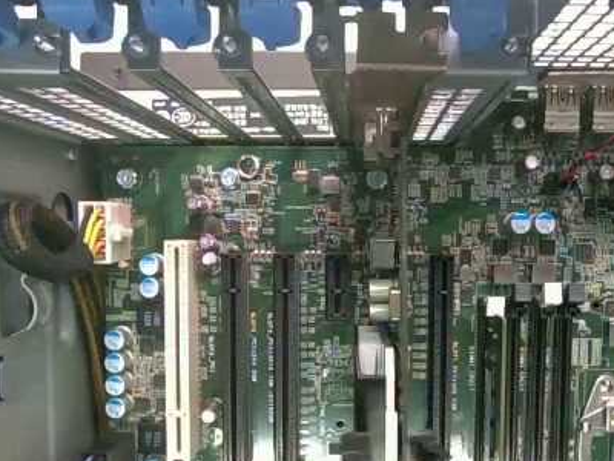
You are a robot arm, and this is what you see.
what depth is the surface at 510,228 at
Use mm. Digits only. 233
The surface at 608,341 is less than 100 mm from camera, true? No
Which of these two is further from the camera: the motherboard at pixel 333,212, the surface at 79,0? motherboard at pixel 333,212
What's the distance from my viewpoint to the surface at 22,437? Use mm. Digits only. 207
Which lies at the greater depth: the surface at 77,174 or the surface at 11,180? surface at 77,174
In this picture, how far from the camera is the surface at 502,240? Use mm. Digits only. 234
What is the true 3D distance from the motherboard at pixel 333,212 to the surface at 608,341? Use mm. Digits only. 122
